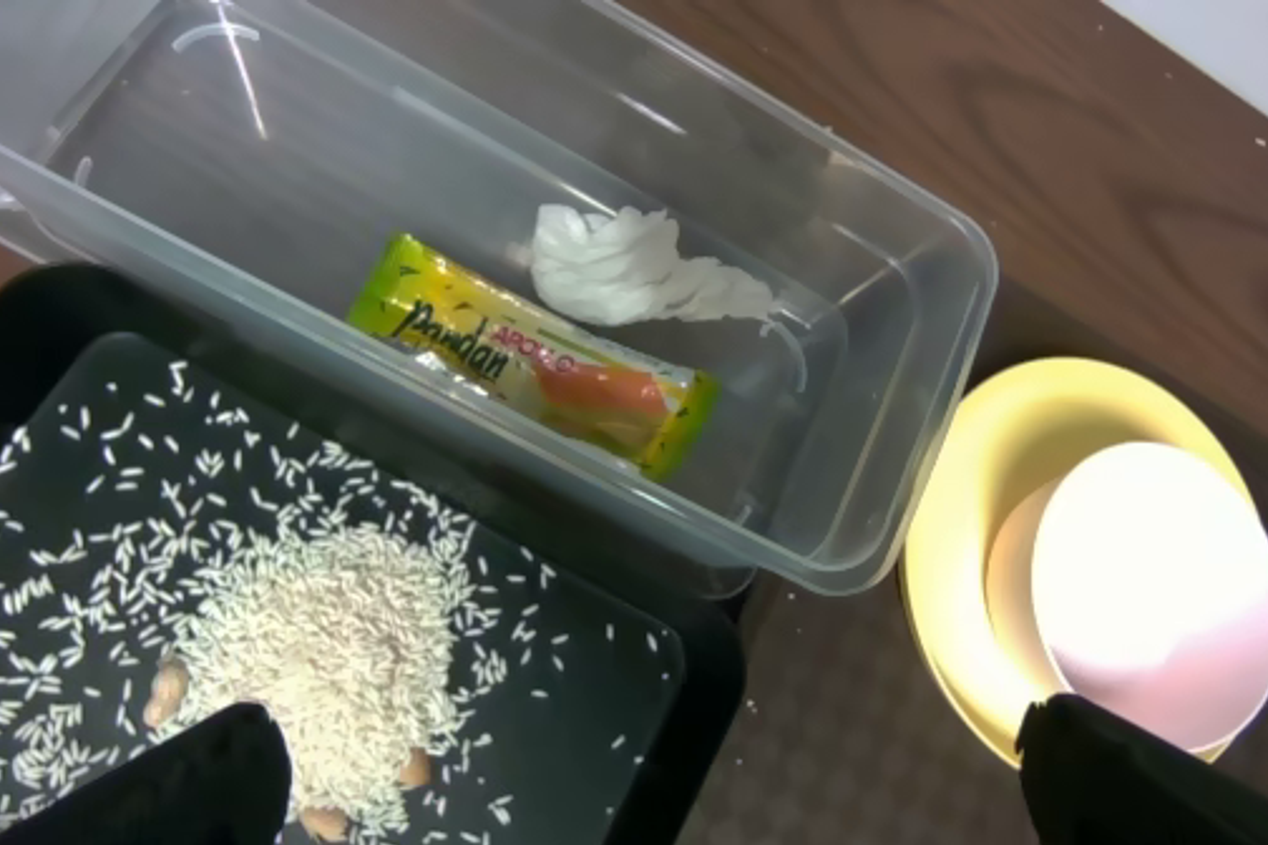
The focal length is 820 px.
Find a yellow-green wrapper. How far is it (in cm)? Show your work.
Location: (622, 401)
Opposite edges: (374, 271), (695, 434)
Size in the image = √((695 − 374)² + (434 − 271)²) = 360 px
Real size ≈ 13.3 cm
Distance = focal length × real size / size in the image = 820 × 13.3 / 360 = 30.3 cm
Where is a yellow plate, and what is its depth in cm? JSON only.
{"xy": [1062, 406], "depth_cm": 36.7}
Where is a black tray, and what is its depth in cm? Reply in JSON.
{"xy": [74, 330], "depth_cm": 28.0}
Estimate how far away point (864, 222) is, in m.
0.28
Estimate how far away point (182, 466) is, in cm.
28.6
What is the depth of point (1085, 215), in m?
0.41
